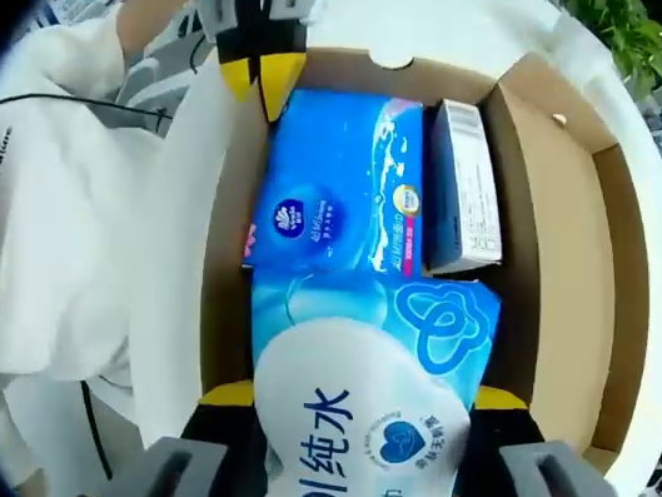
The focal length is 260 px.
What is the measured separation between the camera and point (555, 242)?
0.11m

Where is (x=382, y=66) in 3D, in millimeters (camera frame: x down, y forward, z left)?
(-121, 142, -30)

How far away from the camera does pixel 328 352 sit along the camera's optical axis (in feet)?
0.25

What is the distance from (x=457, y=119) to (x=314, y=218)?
4.63 inches

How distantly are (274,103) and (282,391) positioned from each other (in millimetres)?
152

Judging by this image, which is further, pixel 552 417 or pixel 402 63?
pixel 402 63

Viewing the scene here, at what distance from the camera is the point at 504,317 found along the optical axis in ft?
0.39

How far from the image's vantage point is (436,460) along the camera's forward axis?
59 mm

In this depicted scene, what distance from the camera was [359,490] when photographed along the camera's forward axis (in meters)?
0.06

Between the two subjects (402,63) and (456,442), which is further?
(402,63)

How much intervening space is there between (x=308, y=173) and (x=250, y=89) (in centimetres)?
6.3

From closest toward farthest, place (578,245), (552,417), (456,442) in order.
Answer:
(456,442) → (552,417) → (578,245)

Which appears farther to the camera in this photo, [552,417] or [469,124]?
[469,124]

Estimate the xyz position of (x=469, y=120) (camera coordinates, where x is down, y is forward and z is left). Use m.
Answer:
(-0.090, 0.147, -0.092)

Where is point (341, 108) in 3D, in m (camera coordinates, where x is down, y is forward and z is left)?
(-0.093, 0.156, -0.005)

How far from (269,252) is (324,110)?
0.320 ft

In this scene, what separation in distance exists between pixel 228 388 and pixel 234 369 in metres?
0.04

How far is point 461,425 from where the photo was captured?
0.06m

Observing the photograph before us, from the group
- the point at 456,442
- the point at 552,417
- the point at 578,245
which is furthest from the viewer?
the point at 578,245

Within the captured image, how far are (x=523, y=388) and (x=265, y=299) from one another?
0.13 meters

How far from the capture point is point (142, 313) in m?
0.19

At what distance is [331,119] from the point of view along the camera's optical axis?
15.3 centimetres

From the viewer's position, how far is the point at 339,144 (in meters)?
0.15
